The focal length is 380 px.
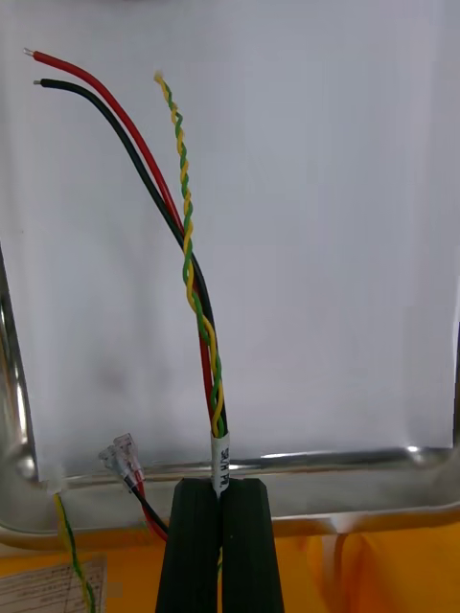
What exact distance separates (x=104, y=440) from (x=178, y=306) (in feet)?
0.254

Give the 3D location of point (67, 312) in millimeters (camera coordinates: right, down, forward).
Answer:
(-70, 3, 171)

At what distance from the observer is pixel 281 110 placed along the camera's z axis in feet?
0.514

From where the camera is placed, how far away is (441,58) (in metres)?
0.157

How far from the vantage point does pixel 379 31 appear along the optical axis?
15.2 centimetres

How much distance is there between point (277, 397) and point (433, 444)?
0.089 meters

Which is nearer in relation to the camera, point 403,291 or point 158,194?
point 158,194

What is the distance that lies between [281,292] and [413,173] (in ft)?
0.259

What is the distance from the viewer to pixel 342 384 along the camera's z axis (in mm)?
190

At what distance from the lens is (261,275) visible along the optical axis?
0.569ft

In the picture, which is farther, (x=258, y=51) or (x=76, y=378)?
(x=76, y=378)

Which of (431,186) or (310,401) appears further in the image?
(310,401)

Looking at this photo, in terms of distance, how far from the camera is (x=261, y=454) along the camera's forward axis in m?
0.196

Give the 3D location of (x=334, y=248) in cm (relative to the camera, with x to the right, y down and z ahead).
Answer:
(5.2, -2.6, 17.3)

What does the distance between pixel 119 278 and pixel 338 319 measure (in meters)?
0.104

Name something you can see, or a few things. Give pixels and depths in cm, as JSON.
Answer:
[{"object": "metal tray", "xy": [336, 461], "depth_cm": 19.6}]

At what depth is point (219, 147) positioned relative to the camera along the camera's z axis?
0.520 ft

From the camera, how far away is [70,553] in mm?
171
